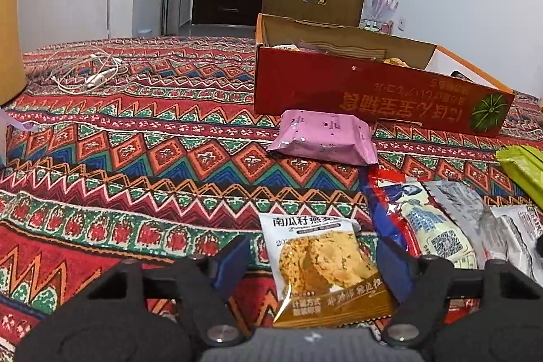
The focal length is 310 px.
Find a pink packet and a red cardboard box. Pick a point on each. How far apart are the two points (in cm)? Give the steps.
Pink packet: pixel (338, 138), depth: about 24.5 cm
Red cardboard box: pixel (349, 78), depth: about 29.0 cm
Gap across the image: about 6.5 cm
Depth gap = 29.0 - 24.5 = 4.5 cm
Straight-line distance = sqrt(gap across the image^2 + depth gap^2) = sqrt(6.5^2 + 4.5^2) = 7.9 cm
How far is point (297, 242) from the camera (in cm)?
15.8
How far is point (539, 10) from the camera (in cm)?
72.9
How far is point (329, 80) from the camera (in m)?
0.288
